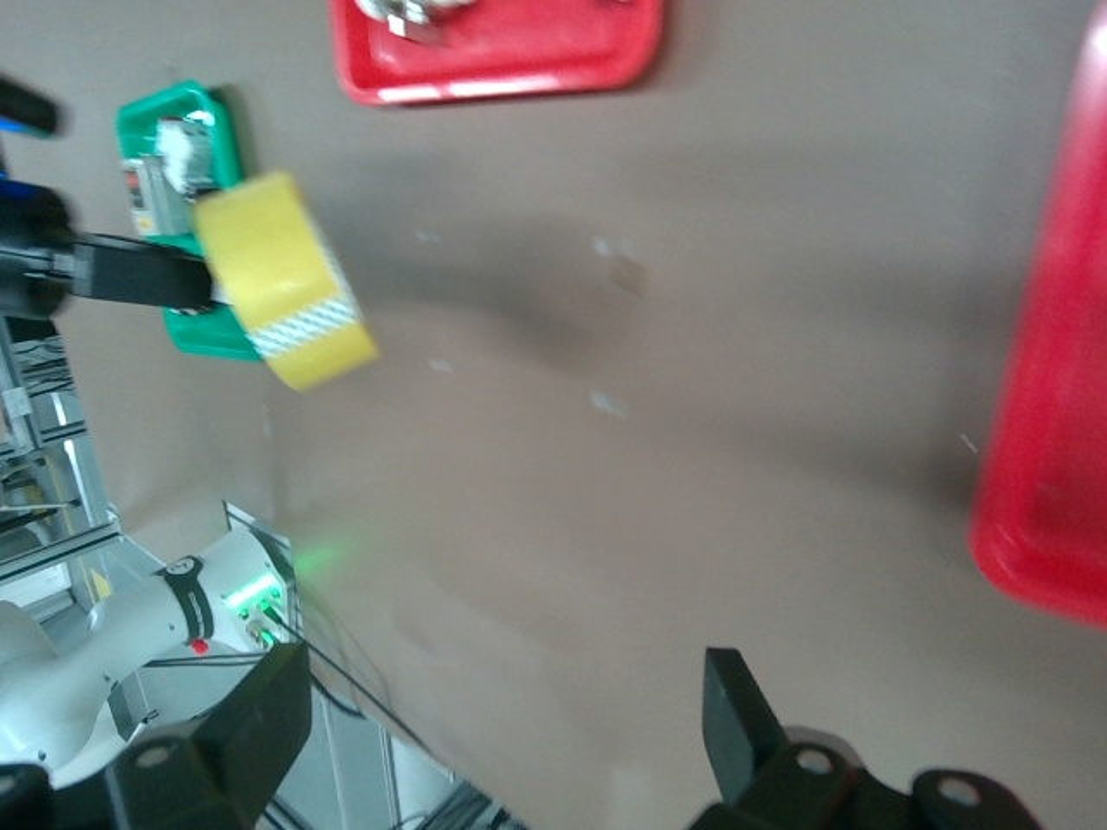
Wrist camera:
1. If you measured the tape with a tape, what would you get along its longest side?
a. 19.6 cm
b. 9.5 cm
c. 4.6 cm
b
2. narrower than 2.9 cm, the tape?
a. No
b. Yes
a
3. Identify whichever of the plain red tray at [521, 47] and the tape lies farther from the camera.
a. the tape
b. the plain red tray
b
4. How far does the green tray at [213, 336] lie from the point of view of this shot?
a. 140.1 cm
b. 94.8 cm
b
